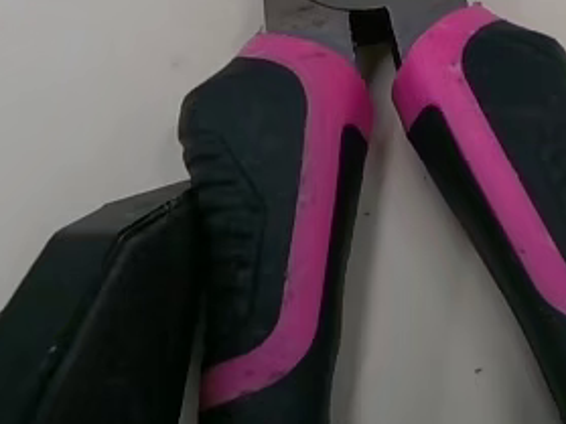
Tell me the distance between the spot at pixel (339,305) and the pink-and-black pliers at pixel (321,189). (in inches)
Somewhere around 0.5 in.

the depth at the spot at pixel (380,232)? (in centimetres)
I'd say 10.6 cm.

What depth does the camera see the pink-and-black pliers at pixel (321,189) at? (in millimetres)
It's roughly 87 mm from the lens.

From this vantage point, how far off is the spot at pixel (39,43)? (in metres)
Looks like 0.123 m.

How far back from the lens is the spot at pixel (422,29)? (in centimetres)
I'd estimate 9.7 cm.

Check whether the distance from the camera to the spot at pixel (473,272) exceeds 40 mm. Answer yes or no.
Yes

